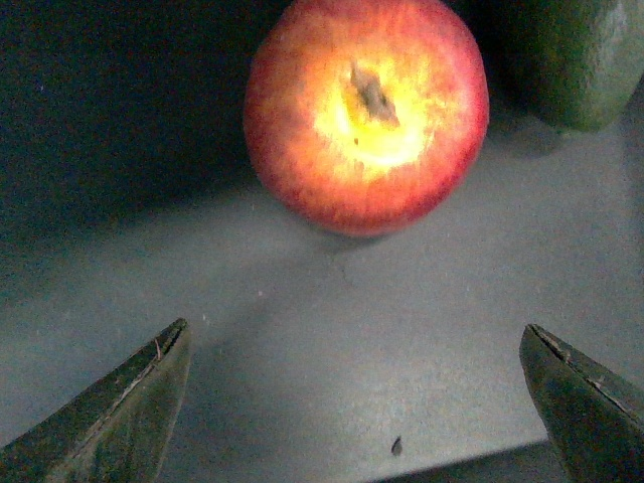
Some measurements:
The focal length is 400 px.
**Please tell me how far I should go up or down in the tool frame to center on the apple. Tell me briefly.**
Moving 0.051 meters up aligns it.

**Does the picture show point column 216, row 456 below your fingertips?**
Yes.

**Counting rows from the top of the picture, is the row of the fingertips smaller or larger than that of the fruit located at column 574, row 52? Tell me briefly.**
The row number is larger for the fingertips.

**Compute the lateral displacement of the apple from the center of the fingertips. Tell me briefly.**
Best guess: 0.003 meters right.

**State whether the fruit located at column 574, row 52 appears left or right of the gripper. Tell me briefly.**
I'd say right.

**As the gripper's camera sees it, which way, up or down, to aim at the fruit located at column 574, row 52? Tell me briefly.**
Move the hand up.

